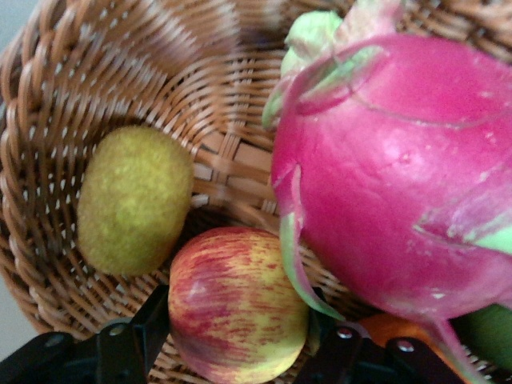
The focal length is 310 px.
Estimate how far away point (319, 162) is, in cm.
10.2
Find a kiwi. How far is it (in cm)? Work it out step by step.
Location: (132, 201)
Edges: (109, 274), (157, 131)
Span in the image = √((157 − 109)² + (274 − 131)²) = 151 px
Physical span ≈ 6.5 cm
Distance from the camera = focal length × physical span / span in the image = 310 × 6.5 / 151 = 13.3 cm
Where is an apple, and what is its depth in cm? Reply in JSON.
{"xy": [237, 292], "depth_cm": 12.2}
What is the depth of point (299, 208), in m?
0.111
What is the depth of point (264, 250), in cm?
13.4
